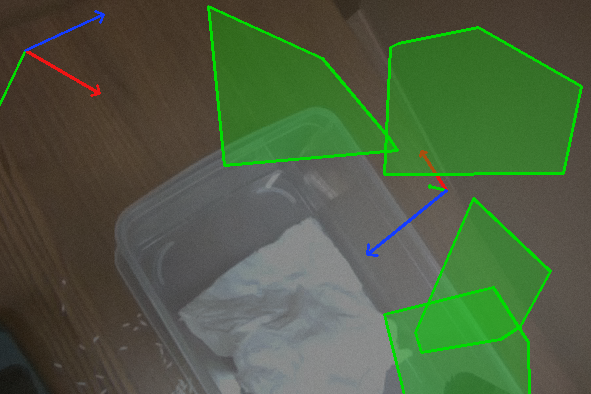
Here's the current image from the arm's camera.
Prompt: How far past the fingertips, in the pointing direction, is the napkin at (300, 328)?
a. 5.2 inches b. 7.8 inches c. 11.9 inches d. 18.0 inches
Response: b. 7.8 inches

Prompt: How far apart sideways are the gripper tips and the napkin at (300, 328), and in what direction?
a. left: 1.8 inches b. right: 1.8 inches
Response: b. right: 1.8 inches

